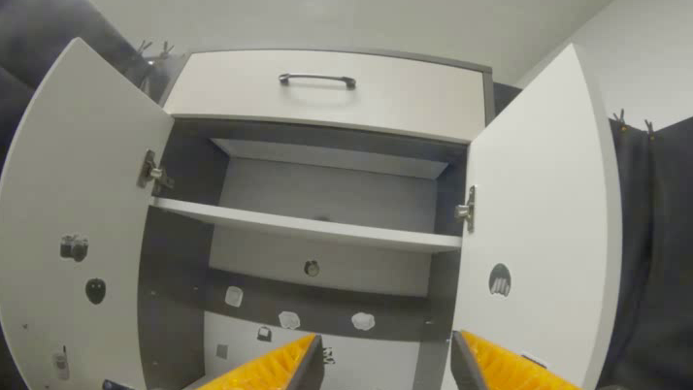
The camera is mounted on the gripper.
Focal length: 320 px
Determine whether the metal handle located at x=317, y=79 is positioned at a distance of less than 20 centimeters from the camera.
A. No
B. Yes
A.
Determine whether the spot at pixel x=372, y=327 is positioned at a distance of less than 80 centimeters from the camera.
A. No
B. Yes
B.
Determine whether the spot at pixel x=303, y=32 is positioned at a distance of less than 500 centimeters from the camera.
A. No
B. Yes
B.
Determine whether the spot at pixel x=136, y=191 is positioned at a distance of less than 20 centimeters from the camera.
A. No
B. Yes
A.
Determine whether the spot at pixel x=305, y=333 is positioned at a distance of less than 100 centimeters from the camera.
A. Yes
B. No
A.
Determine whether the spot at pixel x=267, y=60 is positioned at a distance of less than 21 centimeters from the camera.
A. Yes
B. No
B.
